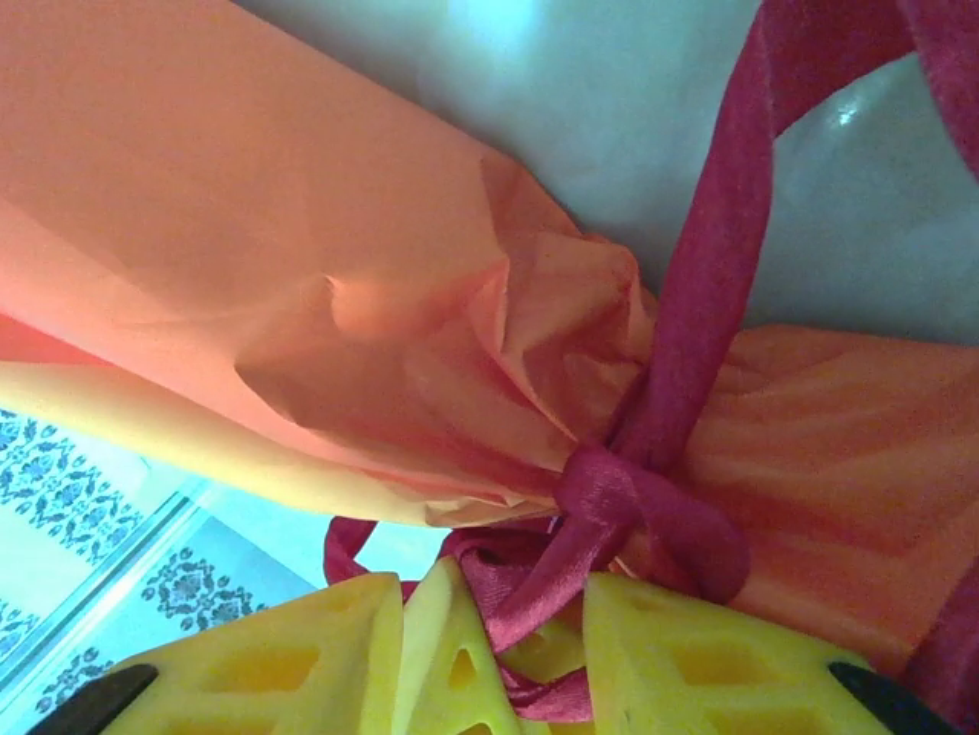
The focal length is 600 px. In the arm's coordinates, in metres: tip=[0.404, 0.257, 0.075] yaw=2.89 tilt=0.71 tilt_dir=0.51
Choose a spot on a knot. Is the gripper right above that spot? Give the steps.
Knot: at (604, 496)
Going straight down, the gripper lands at: (518, 561)
Offset right in the image ≈ 0.008 m
Offset up in the image ≈ 0.013 m
Image right, in the arm's axes = (cos(yaw), sin(yaw)) = (cos(2.89), sin(2.89)) = (-0.969, 0.249)
Image up, in the arm's axes = (-sin(yaw), cos(yaw)) = (-0.249, -0.969)
Move = offset right × image right + offset up × image up = 0.008 × (-0.969, 0.249) + 0.013 × (-0.249, -0.969) = (-0.011, -0.011) m
Goal = tip + move = (0.404, 0.257) + (-0.011, -0.011) = (0.393, 0.246) m
Distance to move = √((-0.011)² + (-0.011)²) = 0.016 m
Lined up (within 0.02 m)? 0.016 < 0.02, so yes
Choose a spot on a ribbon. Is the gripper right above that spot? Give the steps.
Ribbon: at (702, 307)
Going straight down, the gripper lands at: (518, 561)
Offset right in the image ≈ 0.009 m
Offset up in the image ≈ 0.033 m
Image right, in the arm's axes = (cos(yaw), sin(yaw)) = (cos(2.89), sin(2.89)) = (-0.969, 0.249)
Image up, in the arm's axes = (-sin(yaw), cos(yaw)) = (-0.249, -0.969)
Move = offset right × image right + offset up × image up = 0.009 × (-0.969, 0.249) + 0.033 × (-0.249, -0.969) = (-0.017, -0.030) m
Goal = tip + move = (0.404, 0.257) + (-0.017, -0.030) = (0.387, 0.227) m
Distance to move = √((-0.017)² + (-0.030)²) = 0.034 m
Lined up (within 0.02 m)? 0.034 ≥ 0.02, so no
